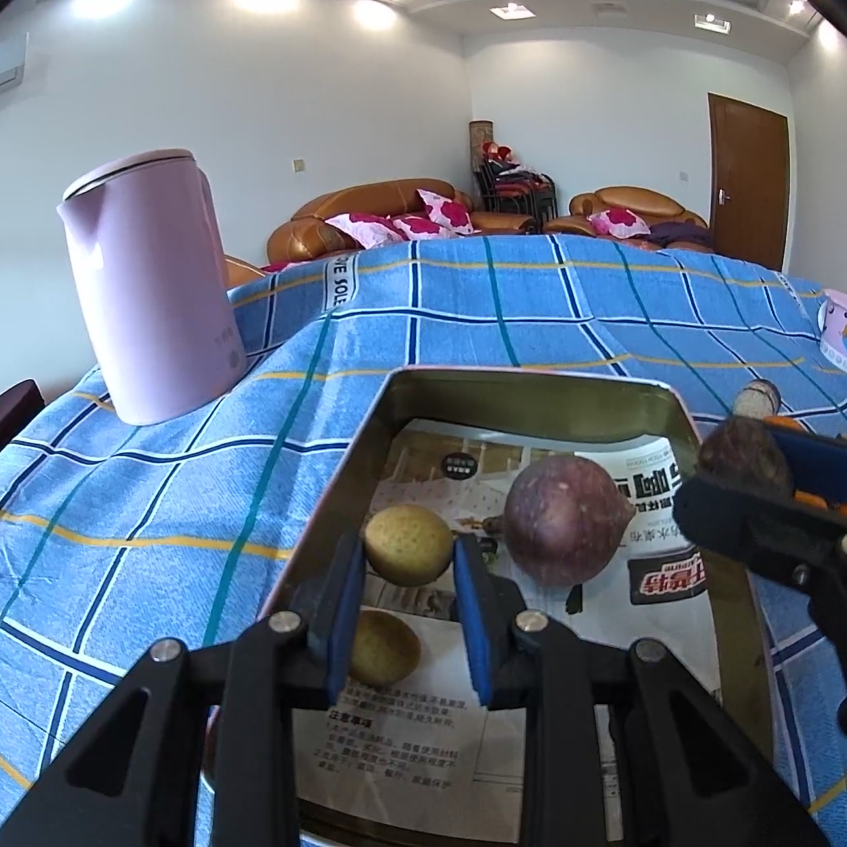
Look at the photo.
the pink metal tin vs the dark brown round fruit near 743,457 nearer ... The dark brown round fruit.
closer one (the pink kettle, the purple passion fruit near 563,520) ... The purple passion fruit.
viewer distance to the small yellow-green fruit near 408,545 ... 111 mm.
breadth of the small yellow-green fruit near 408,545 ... 26 mm.
